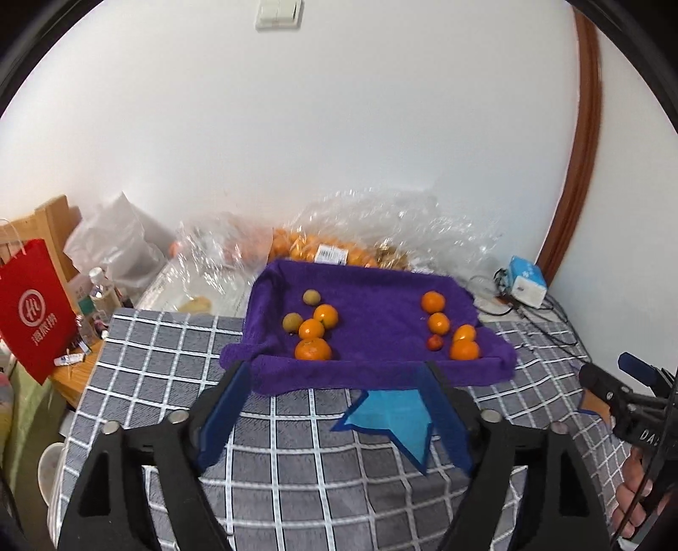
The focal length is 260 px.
If you measured straight from the purple towel @ (381,305) to the checked tablecloth @ (178,360) with a ruler, what would you get? 12.2 in
What's the depth to the checked tablecloth @ (178,360)? 10.7 in
Based on this photo, what's the distance between the spot at pixel (452,233) and the spot at pixel (332,457)? 18.5 in
How far from the spot at pixel (137,164) is the spot at pixel (467,246)? 31.1 in
What is the depth value of the purple towel @ (381,305)? 16.3 in
What's the camera's distance to the spot at pixel (236,354)? 9.8 in
Estimate how far the spot at pixel (415,441) lies from the spot at pixel (236,354) in the physical scene. 8.3 in
